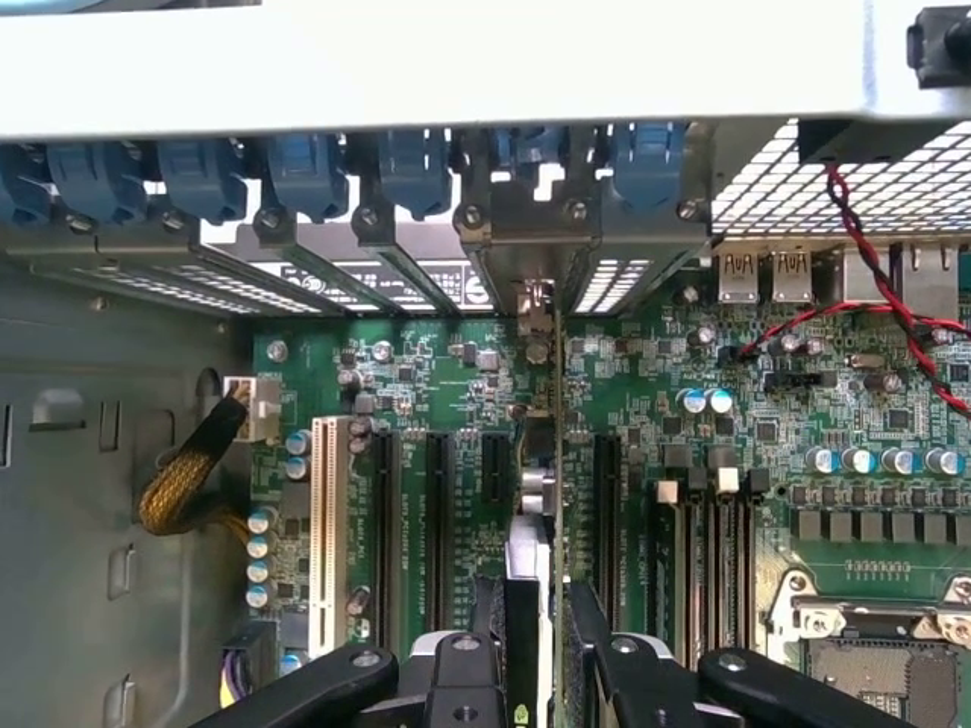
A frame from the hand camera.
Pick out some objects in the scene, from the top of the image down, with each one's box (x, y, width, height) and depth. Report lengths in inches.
blue plastic clip: [611, 123, 76, 88], 4.0 in
blue plastic clip: [495, 126, 69, 61], 4.3 in
blue plastic clip: [378, 129, 74, 92], 4.1 in
blue plastic clip: [266, 133, 83, 90], 4.1 in
blue plastic clip: [156, 140, 91, 84], 4.2 in
blue plastic clip: [47, 141, 100, 83], 4.2 in
green motherboard: [252, 294, 719, 434], 8.3 in
silver capacitor: [687, 325, 29, 22], 8.2 in
silver capacitor: [768, 334, 33, 22], 8.1 in
silver capacitor: [863, 372, 41, 22], 7.9 in
black memory slot: [370, 431, 32, 221], 8.7 in
black expansion slot: [425, 432, 30, 199], 8.7 in
black expansion slot: [481, 432, 30, 73], 8.6 in
black memory slot: [593, 434, 29, 195], 8.5 in
silver capacitor: [806, 446, 31, 29], 8.1 in
silver capacitor: [880, 447, 35, 28], 8.0 in
silver capacitor: [925, 447, 40, 29], 8.0 in
black memory slot: [734, 499, 22, 150], 8.2 in

